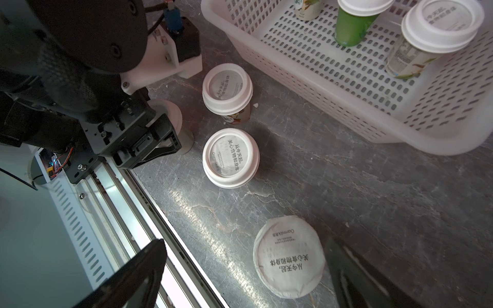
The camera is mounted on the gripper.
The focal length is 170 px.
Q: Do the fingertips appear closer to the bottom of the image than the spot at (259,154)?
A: Yes.
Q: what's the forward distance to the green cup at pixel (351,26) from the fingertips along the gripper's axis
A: 9.8 inches.
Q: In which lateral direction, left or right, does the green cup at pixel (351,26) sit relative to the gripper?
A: Right.
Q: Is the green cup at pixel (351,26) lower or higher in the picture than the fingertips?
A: Higher.
